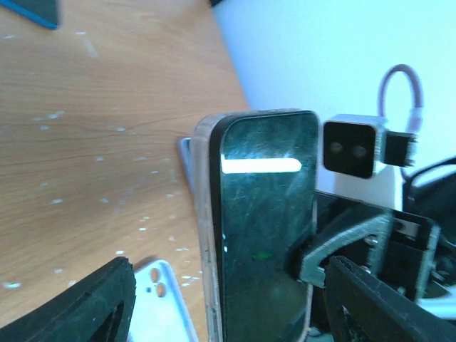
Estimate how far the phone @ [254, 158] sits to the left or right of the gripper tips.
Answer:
0.4 in to the right.
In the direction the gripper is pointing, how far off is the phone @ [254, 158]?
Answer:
Around 1.5 in.
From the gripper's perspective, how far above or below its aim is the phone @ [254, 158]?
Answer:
1.1 in up.
